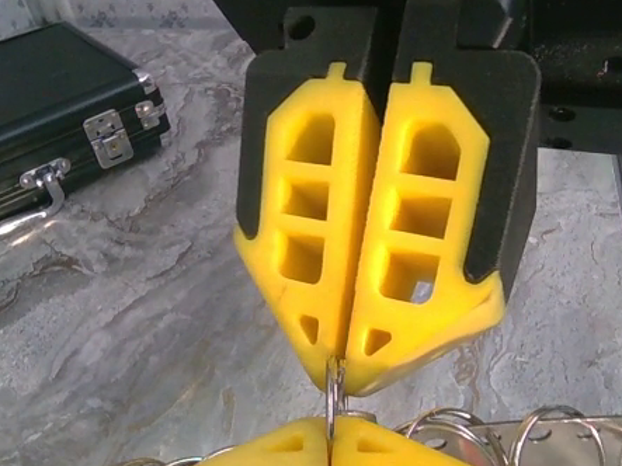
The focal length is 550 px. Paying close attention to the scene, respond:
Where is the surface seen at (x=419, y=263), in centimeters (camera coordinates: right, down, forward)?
(2.1, 0.6, 10.4)

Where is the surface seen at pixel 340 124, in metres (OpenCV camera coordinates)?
(0.006, -0.021, 0.107)

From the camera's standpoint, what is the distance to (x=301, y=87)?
0.110 meters

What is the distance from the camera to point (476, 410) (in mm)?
256

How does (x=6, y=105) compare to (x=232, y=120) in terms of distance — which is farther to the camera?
(x=232, y=120)

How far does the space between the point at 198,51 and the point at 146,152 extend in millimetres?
217

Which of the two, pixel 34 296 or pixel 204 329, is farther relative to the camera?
pixel 34 296

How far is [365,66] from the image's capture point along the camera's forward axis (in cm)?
10.7

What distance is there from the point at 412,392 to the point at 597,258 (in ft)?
0.474

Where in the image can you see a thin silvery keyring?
[336, 397]

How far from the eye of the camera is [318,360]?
11.0 cm

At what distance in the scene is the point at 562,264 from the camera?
1.049ft

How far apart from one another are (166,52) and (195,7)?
164mm

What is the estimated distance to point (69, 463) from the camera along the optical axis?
258mm

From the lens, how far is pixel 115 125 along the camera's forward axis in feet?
1.341

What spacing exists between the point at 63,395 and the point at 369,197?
0.243 m

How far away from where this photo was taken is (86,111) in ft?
1.296

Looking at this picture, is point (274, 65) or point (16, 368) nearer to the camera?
point (274, 65)
